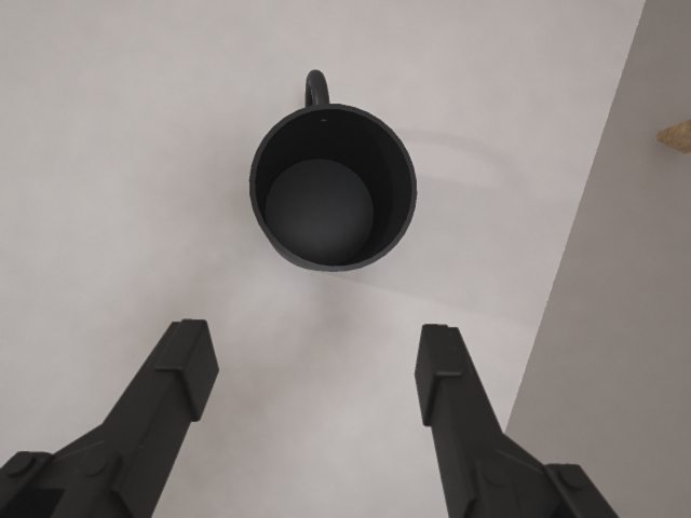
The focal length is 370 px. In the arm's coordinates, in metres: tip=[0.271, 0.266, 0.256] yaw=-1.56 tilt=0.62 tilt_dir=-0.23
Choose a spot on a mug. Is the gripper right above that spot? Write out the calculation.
Mug: at (332, 185)
Where the gripper would land if lowered vertically: (298, 300)
Offset right in the picture: about 0.025 m
Offset up in the picture: about 0.092 m
Picture right, in the arm's axes = (cos(yaw), sin(yaw)) = (cos(-1.56), sin(-1.56)) = (0.011, -1.000)
Picture up, in the arm's axes = (-sin(yaw), cos(yaw)) = (1.000, 0.011)
Move = offset right * picture right + offset up * picture up = 0.025 * (0.011, -1.000) + 0.092 * (1.000, 0.011) = (0.092, -0.024) m
Target = tip + move = (0.271, 0.266) + (0.092, -0.024) = (0.363, 0.242) m
Distance to move = sqrt(0.092^2 + (-0.024)^2) = 0.095 m
Lined up (within 0.02 m)? 0.095 >= 0.02, so no
